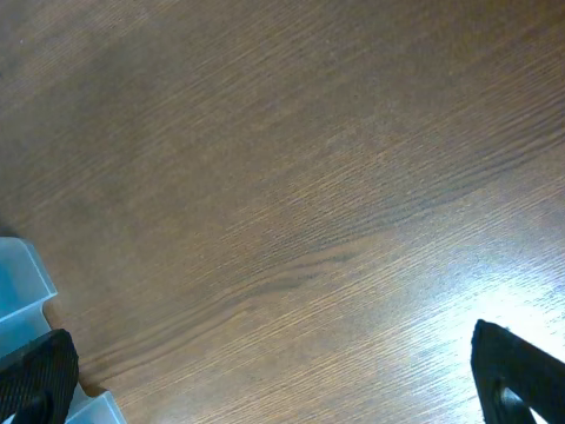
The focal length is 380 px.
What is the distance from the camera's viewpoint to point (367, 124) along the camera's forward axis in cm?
32.8

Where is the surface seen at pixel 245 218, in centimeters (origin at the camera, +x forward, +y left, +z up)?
(33.5, 3.3, -0.6)

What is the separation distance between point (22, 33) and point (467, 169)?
0.423 meters

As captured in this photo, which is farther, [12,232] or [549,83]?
[12,232]

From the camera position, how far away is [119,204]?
0.342 meters

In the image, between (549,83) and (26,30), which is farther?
(26,30)

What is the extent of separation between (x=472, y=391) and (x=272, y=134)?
10.71 inches

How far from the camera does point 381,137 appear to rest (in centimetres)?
32.8

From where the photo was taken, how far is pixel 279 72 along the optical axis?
332mm

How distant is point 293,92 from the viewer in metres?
0.332

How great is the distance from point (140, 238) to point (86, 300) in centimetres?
8.0

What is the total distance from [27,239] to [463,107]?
1.340 feet

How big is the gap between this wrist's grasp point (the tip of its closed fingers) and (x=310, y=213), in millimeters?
241

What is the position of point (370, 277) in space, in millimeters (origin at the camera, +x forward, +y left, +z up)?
(329, -74, -55)

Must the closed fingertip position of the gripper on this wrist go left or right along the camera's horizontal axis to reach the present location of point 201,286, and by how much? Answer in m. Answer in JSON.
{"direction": "left", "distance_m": 0.066}

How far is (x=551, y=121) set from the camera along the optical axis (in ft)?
1.051

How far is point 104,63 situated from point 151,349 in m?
0.267

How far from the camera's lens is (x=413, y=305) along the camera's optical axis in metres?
0.328

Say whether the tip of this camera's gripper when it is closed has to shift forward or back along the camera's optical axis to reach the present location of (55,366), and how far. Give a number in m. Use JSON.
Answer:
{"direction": "back", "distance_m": 0.017}

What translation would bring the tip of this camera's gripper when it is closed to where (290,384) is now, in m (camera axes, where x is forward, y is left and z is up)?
(0.240, -0.013, -0.116)

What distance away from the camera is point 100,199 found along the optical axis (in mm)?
343

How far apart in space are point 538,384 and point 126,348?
0.346 m

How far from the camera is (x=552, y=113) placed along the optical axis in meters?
0.320

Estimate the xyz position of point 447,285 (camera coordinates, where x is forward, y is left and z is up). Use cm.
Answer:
(32.6, -13.7, -6.1)

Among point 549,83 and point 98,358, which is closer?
point 549,83
